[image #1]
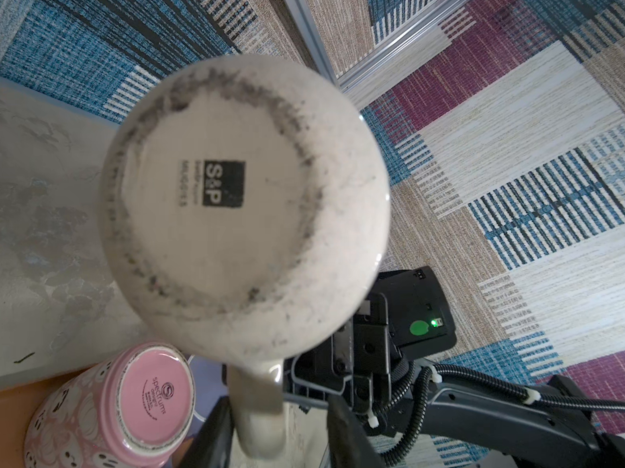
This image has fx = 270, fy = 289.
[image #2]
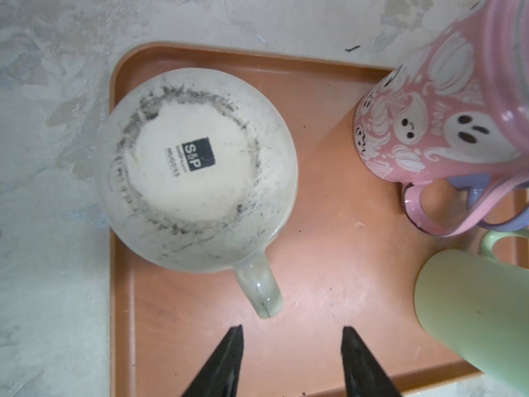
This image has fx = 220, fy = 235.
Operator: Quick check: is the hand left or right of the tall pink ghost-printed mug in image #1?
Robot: right
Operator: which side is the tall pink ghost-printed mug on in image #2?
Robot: right
